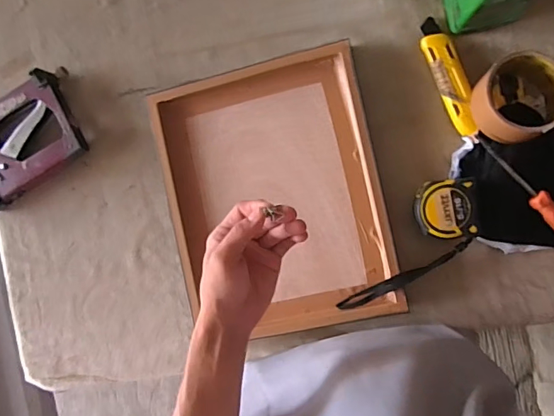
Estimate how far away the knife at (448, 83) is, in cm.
51.7
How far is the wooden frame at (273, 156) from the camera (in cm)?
54.7
